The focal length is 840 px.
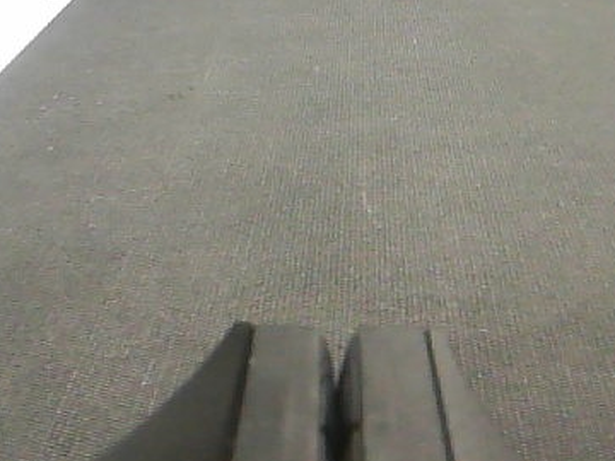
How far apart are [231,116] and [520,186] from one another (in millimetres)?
168

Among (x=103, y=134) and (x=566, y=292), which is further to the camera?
(x=103, y=134)

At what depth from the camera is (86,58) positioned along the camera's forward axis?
1.838ft

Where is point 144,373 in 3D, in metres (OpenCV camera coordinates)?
(-0.056, 0.049, 0.293)

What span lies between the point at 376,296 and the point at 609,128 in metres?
0.193

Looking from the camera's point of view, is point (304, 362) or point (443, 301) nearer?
point (304, 362)

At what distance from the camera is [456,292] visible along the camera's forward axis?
1.065ft

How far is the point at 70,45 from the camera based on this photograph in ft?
1.927

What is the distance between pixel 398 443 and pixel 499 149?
1.173 feet

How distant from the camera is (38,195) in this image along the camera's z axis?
406 mm

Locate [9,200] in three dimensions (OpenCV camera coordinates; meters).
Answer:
(-0.142, -0.014, 0.404)

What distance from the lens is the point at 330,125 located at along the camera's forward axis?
458 mm

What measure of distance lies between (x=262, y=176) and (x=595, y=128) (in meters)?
0.179

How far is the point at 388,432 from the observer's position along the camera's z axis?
89mm

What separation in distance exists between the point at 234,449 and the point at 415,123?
387 mm

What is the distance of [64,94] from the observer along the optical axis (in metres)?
0.511

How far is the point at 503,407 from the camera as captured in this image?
0.275m

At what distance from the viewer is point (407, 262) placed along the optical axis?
344 millimetres

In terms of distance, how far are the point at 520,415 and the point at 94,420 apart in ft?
0.447

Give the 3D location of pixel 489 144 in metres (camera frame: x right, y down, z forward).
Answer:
(0.094, -0.045, 0.434)

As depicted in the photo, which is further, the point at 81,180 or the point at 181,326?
the point at 81,180

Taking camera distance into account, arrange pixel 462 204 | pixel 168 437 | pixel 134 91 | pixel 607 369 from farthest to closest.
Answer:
pixel 134 91
pixel 462 204
pixel 607 369
pixel 168 437

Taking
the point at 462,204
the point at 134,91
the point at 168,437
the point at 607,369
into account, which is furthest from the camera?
the point at 134,91
